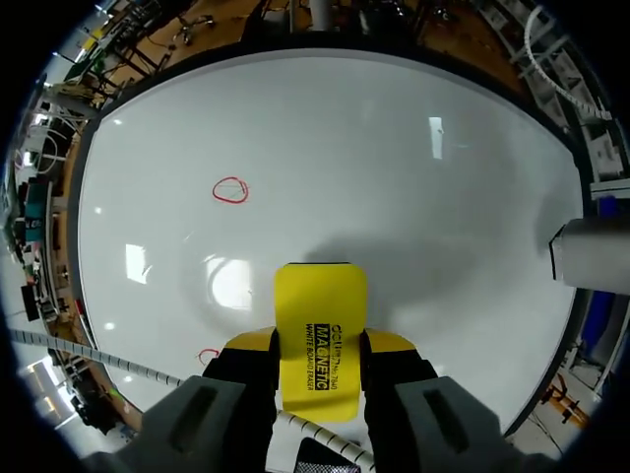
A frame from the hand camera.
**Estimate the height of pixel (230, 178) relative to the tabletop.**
0.000 m

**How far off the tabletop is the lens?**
0.148 m

